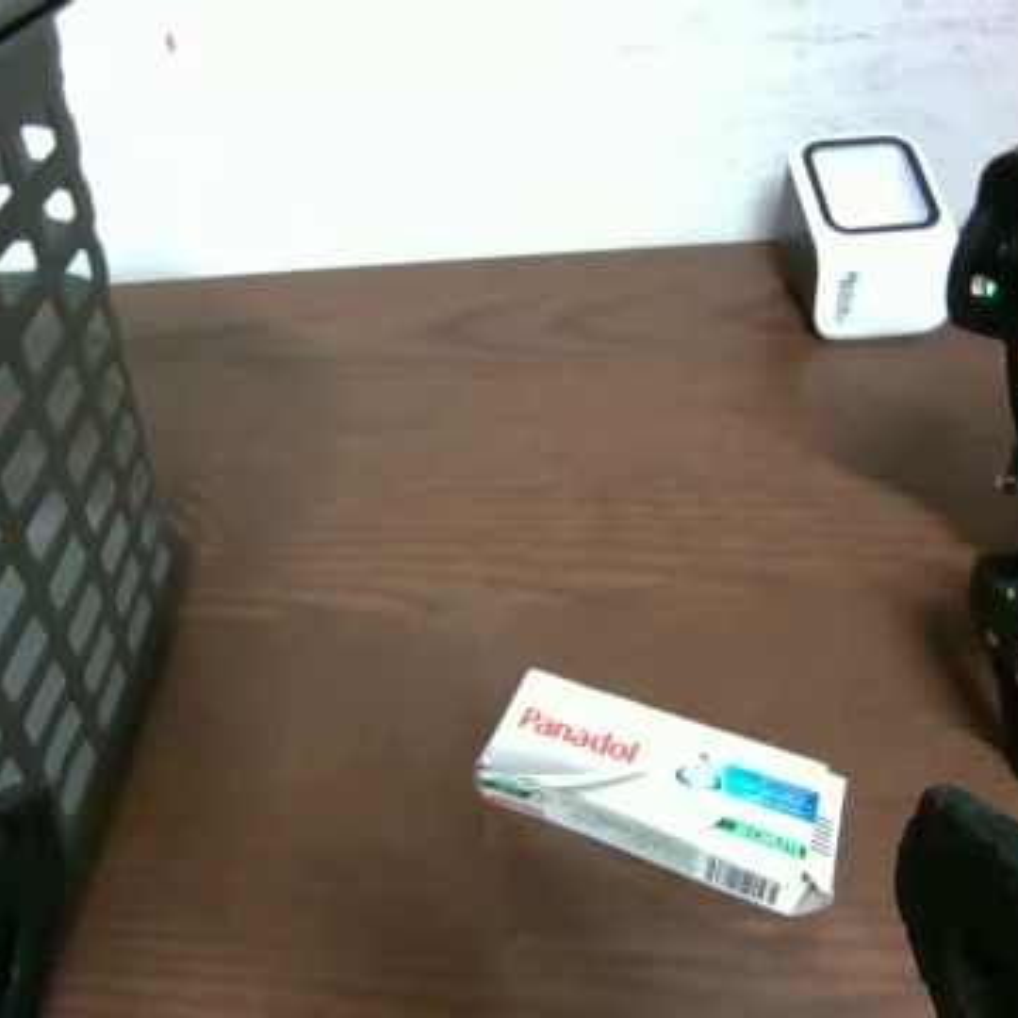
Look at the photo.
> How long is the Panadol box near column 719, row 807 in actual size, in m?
About 0.127 m.
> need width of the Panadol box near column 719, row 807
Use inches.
About 2.1 in.
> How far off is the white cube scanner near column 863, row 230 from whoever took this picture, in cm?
About 54.2 cm.
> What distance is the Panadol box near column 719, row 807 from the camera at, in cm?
About 32.7 cm.
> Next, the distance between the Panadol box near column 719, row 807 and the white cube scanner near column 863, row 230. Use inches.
About 14.7 in.
